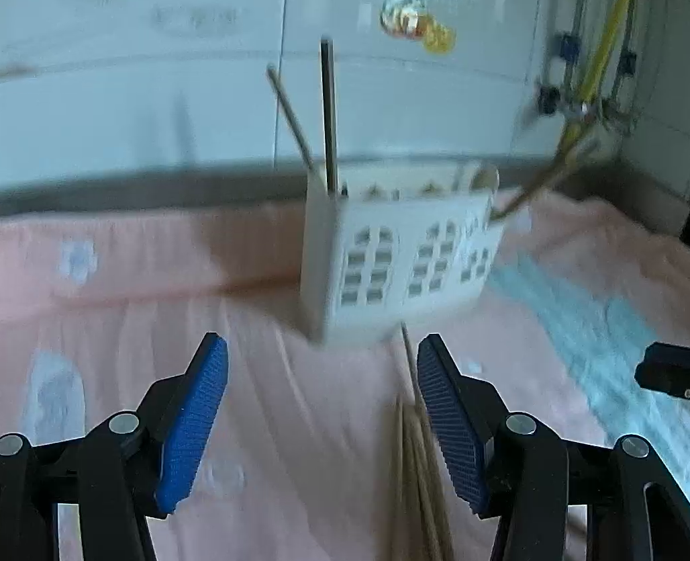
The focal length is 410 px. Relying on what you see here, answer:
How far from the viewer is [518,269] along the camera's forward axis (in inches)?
20.18

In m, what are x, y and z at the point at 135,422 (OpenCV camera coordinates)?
(-0.041, 0.030, 0.072)

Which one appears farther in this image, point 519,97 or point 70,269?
point 519,97

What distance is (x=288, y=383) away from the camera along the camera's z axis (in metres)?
0.323

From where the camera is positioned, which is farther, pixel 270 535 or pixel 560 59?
pixel 560 59

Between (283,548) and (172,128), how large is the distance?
13.99 inches

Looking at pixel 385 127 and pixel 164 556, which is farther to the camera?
pixel 385 127

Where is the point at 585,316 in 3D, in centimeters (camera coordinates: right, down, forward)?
(29.2, 4.9, 44.1)

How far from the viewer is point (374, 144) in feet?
1.446

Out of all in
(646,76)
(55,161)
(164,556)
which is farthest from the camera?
(646,76)

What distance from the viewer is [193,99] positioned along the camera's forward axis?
0.337 m

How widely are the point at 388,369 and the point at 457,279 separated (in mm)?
107

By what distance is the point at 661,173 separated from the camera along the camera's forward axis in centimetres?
57.0

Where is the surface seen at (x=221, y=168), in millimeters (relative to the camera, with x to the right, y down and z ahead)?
(-120, -108, 381)

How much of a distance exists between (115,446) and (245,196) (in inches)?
13.74

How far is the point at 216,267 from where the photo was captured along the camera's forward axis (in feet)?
1.267

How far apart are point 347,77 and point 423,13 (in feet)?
0.370

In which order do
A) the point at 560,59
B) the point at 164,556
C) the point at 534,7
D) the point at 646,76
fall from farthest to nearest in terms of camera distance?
the point at 646,76 → the point at 560,59 → the point at 534,7 → the point at 164,556

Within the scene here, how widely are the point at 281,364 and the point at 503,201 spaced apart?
0.365 m

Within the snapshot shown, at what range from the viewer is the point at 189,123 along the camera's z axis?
1.145ft

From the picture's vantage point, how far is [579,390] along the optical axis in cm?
34.3

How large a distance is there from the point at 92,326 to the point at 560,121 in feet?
2.166

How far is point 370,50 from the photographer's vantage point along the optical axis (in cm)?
37.2
